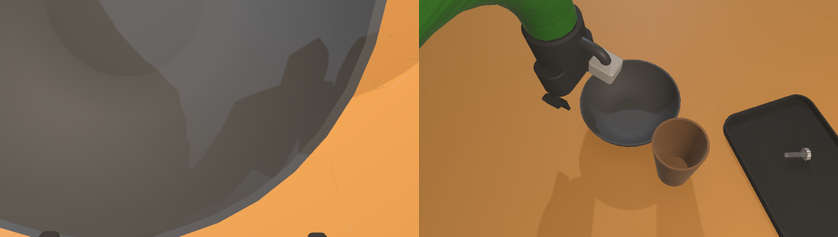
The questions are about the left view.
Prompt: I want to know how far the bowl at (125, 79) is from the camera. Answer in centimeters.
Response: around 15.1 cm

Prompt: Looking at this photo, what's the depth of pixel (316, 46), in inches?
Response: around 4.7 in

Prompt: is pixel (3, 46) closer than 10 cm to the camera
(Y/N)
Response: N

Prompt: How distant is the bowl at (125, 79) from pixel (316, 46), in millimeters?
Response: around 79 mm

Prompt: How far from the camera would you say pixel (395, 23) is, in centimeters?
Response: around 15.3 cm

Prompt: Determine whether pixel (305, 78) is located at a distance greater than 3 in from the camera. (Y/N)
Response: Y

